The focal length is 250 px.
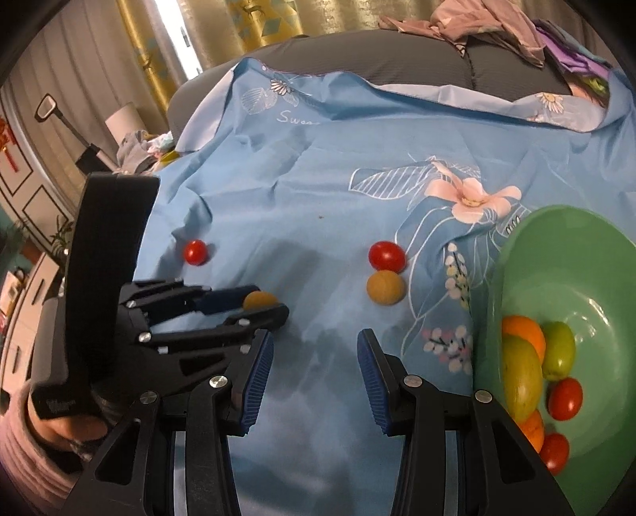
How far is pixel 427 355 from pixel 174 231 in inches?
10.81

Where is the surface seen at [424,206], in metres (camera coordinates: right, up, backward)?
(0.091, 0.055, -0.187)

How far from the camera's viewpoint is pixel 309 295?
0.641ft

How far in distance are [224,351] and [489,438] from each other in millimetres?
118

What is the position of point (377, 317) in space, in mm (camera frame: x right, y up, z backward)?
(43, -32, -170)

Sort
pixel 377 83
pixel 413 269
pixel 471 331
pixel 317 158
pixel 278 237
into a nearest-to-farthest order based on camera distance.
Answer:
pixel 471 331 < pixel 413 269 < pixel 278 237 < pixel 317 158 < pixel 377 83

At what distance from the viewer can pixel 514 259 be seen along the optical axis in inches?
4.02

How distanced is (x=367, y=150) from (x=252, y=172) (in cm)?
15.8

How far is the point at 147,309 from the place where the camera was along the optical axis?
131 mm

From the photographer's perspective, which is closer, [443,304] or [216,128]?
[443,304]

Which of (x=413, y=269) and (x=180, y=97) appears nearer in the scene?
(x=413, y=269)

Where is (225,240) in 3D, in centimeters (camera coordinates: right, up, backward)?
(-10.4, 3.6, -26.3)

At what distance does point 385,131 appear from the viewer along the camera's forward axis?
0.341 m

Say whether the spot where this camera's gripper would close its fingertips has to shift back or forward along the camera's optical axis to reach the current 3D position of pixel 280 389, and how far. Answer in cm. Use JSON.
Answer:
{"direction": "forward", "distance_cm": 2.5}

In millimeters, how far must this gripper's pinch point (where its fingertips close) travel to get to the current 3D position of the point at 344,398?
48

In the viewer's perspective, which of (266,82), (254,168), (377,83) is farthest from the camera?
(266,82)

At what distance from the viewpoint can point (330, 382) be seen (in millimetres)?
149

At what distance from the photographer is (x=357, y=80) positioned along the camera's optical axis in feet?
1.133

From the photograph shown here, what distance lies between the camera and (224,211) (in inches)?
11.02

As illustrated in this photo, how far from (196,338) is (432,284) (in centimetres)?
15.5

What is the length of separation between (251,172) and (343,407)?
0.265m

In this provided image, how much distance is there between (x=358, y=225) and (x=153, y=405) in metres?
0.212

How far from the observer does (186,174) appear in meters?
0.386

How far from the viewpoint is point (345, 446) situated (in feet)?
0.386

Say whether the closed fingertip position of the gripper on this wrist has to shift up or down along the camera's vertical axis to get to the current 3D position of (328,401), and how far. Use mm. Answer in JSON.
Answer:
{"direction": "down", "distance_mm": 46}

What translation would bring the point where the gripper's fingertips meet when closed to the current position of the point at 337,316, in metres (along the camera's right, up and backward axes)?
(0.014, 0.004, -0.049)

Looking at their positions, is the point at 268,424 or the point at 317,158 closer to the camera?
the point at 268,424
